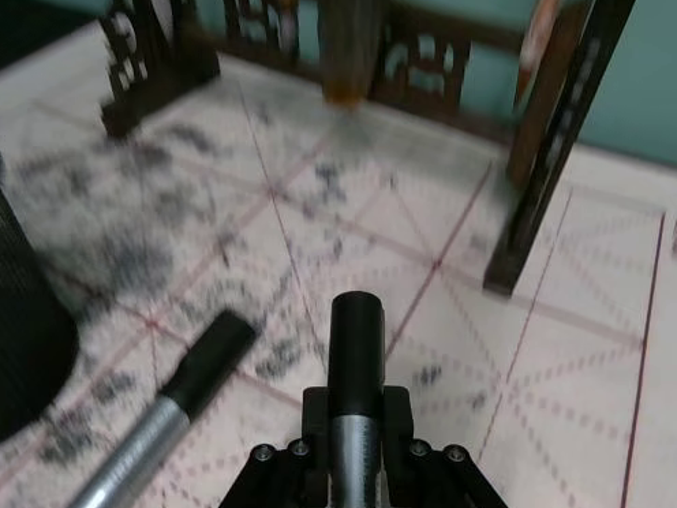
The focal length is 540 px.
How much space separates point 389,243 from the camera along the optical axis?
278 millimetres

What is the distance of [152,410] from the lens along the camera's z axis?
0.650 feet

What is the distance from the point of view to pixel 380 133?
345mm

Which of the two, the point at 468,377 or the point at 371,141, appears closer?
the point at 468,377

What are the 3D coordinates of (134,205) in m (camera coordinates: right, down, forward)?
(-0.111, -0.027, 0.290)

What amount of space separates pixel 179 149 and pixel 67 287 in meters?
0.11

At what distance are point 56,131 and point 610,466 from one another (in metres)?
0.35

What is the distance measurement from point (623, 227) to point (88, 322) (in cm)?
27.5

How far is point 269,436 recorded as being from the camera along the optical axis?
208mm

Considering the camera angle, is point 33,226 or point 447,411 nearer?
point 447,411

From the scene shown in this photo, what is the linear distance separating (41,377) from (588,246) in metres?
0.26

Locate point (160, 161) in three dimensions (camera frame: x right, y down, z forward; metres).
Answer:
(-0.106, -0.055, 0.317)

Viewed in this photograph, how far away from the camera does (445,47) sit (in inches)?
9.59

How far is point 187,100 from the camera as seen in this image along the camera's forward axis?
14.37 inches

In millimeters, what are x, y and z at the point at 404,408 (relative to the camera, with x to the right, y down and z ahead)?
(19, 44, 157)

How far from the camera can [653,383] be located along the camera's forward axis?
8.90 inches

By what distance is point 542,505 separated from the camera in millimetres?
193

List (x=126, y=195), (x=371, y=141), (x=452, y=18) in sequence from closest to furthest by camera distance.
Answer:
(x=452, y=18) → (x=126, y=195) → (x=371, y=141)

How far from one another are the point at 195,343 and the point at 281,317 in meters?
0.04

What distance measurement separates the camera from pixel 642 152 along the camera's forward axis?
1.108 feet

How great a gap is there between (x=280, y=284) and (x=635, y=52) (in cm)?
24.2

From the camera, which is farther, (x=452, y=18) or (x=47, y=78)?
(x=47, y=78)

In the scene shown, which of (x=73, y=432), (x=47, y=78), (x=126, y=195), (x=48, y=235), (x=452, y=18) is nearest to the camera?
(x=73, y=432)
